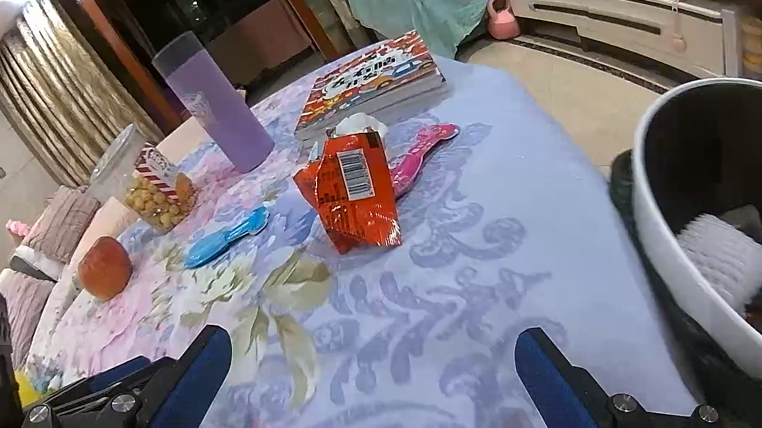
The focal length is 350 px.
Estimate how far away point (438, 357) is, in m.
0.148
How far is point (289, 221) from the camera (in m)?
0.296
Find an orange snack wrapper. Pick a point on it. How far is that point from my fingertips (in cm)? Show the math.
Where the fingertips would meet: at (373, 325), depth ≈ 12.9 cm
Orange snack wrapper: at (349, 185), depth ≈ 20.1 cm
Ahead = object depth - fingertip depth = 20.1 - 12.9 = 7.2 cm
Right of the fingertips ≈ -1.4 cm
Down from the fingertips ≈ -6.2 cm
Distance = sqrt(ahead^2 + right^2 + down^2) = sqrt(7.2^2 + (-1.4)^2 + (-6.2)^2) = 9.6 cm
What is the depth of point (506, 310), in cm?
14.4
